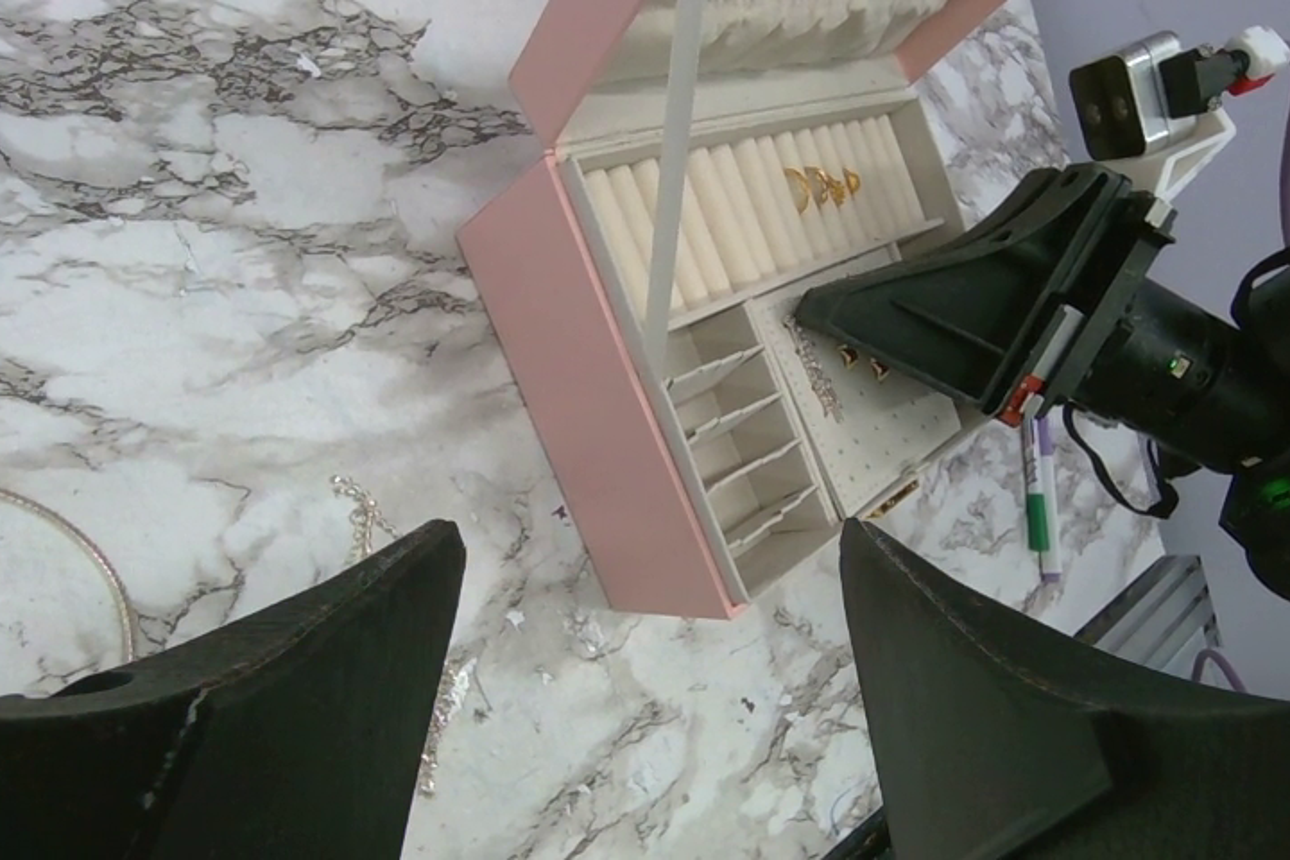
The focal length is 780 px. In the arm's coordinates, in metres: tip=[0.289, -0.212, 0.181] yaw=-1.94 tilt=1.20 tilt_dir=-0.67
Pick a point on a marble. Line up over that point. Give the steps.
Marble: at (212, 169)
Where the gripper would land: (377, 575)
Error right in the image: about -0.069 m
Error up in the image: about 0.134 m
Image right, in the arm's axes = (cos(yaw), sin(yaw)) = (cos(-1.94), sin(-1.94)) = (-0.361, -0.933)
Image up, in the arm's axes = (-sin(yaw), cos(yaw)) = (0.933, -0.361)
Move = error right * image right + error up * image up = -0.069 * (-0.361, -0.933) + 0.134 * (0.933, -0.361) = (0.150, 0.016) m
Goal = tip + move = (0.289, -0.212) + (0.150, 0.016) = (0.439, -0.196) m
Length of the move = sqrt(0.150^2 + 0.016^2) = 0.151 m
Lined up to begin with (within 0.02 m)? 0.151 >= 0.02, so no
